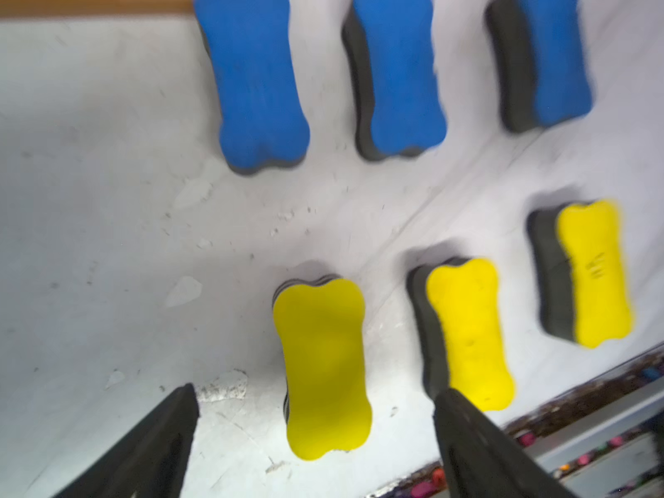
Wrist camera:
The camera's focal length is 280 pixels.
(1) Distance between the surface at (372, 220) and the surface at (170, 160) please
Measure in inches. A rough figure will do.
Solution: 4in
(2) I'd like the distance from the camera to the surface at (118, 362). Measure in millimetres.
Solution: 121mm
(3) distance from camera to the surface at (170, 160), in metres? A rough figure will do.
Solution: 0.12m
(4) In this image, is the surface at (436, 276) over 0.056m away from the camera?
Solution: yes
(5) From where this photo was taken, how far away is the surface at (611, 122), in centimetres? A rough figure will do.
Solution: 18cm
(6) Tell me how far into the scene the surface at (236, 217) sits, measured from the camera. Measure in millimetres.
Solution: 130mm
